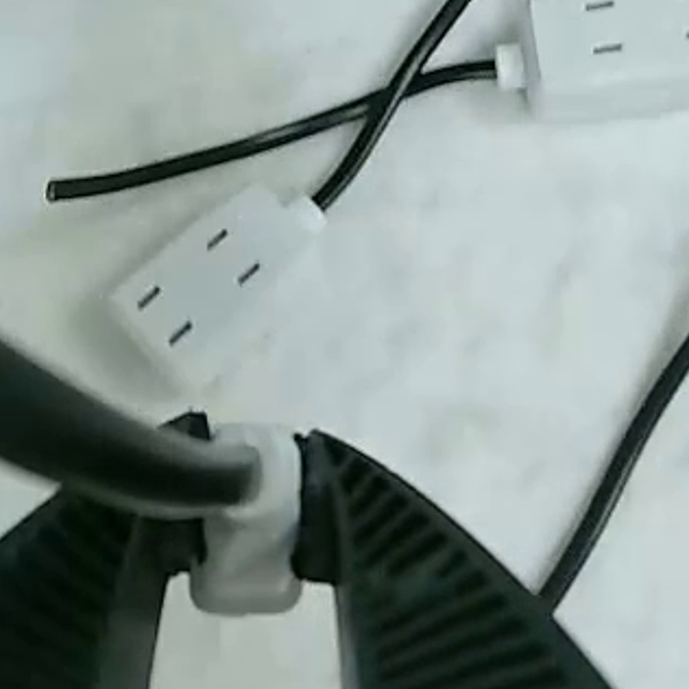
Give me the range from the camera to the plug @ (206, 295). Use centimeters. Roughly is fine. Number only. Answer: 25
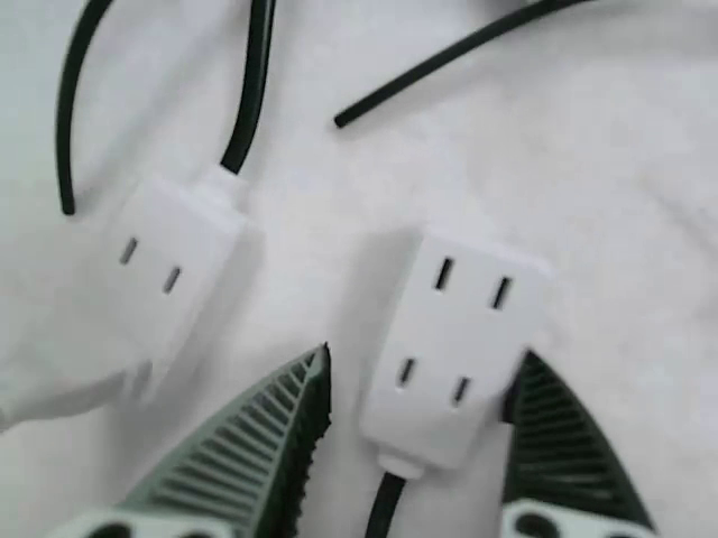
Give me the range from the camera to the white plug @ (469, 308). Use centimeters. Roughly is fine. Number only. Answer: 11
